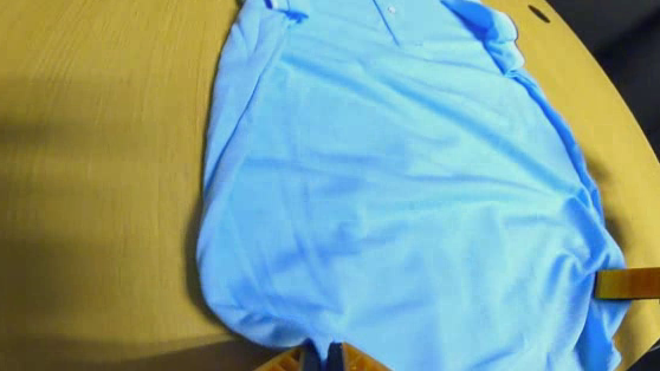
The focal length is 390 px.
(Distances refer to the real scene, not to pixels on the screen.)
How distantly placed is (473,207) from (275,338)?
157mm

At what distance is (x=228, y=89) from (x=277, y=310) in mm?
141

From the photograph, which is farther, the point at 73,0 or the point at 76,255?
the point at 73,0

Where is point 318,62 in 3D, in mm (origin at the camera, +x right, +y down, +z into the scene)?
(-8, -96, 247)

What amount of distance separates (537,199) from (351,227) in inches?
6.62

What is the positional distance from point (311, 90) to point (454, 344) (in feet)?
0.635

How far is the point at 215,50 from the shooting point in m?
0.228

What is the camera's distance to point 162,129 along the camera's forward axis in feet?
0.613

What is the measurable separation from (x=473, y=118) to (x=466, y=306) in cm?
16.6

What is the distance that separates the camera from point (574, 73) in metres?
0.475

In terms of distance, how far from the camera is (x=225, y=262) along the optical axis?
163mm

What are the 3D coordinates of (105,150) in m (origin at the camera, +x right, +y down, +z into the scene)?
(-0.115, -0.020, 0.169)

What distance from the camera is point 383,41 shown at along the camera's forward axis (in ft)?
0.969

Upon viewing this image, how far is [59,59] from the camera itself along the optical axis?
0.181 meters

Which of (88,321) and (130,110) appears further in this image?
(130,110)

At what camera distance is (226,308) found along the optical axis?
0.151 metres

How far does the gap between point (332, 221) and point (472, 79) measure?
0.727 ft

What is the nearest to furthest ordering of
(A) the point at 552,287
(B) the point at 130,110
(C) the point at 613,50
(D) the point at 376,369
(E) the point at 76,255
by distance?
(D) the point at 376,369
(E) the point at 76,255
(B) the point at 130,110
(A) the point at 552,287
(C) the point at 613,50

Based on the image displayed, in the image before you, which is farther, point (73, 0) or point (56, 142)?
point (73, 0)

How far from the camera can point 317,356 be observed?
0.424 ft

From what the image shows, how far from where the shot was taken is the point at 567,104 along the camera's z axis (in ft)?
1.298

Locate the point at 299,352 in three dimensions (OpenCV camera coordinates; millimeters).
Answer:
(-11, 72, 129)

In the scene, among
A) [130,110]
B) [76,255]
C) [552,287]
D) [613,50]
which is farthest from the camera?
[613,50]
